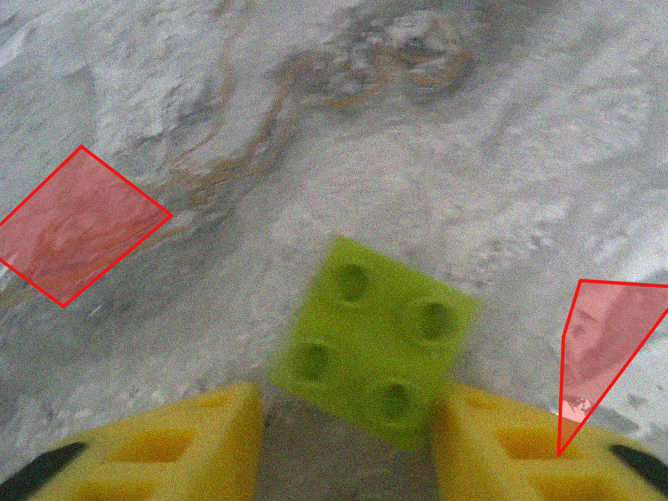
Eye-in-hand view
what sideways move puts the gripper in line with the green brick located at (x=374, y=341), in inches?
right: 0.2 inches
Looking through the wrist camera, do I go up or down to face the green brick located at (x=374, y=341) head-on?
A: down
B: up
B
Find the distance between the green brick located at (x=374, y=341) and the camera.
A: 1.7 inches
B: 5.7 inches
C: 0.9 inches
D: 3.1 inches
D
